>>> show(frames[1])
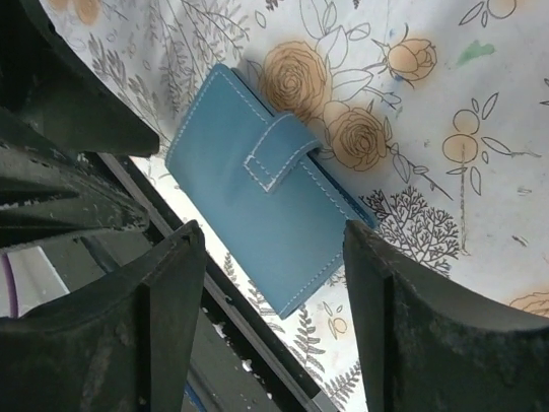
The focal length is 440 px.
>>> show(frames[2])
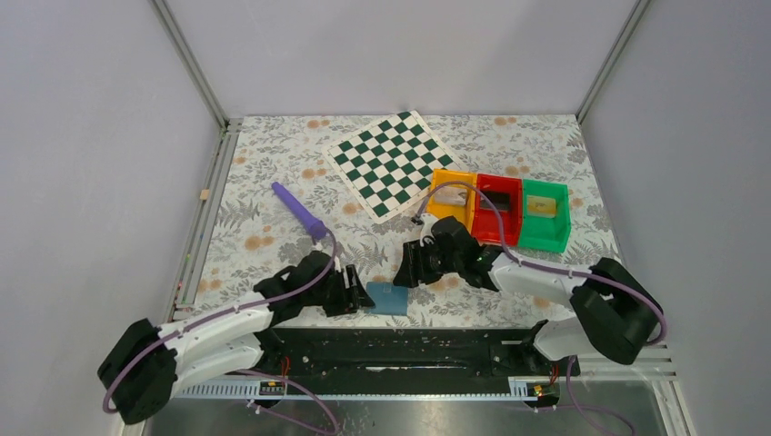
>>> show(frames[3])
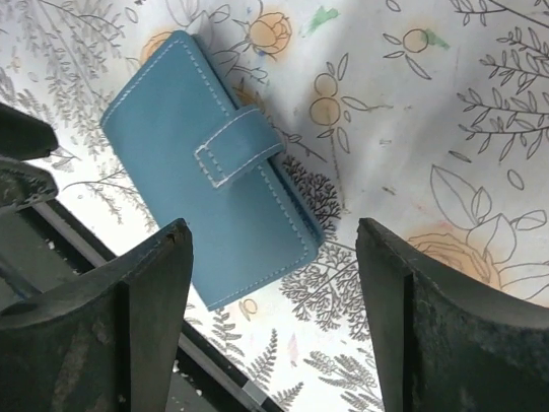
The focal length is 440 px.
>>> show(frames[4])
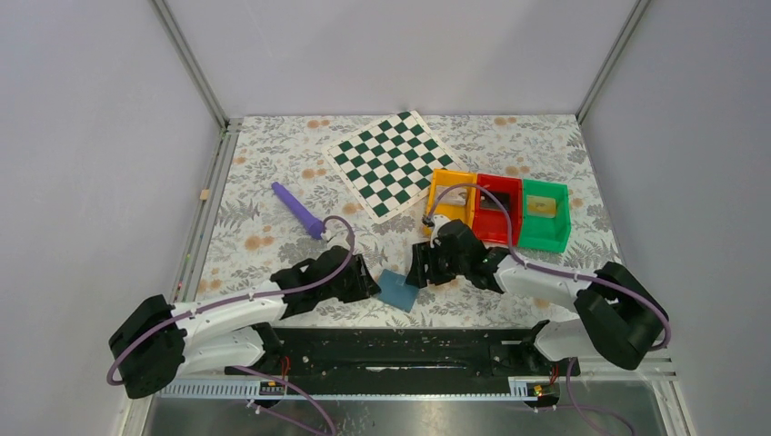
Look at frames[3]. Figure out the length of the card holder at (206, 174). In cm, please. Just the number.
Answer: 10.9
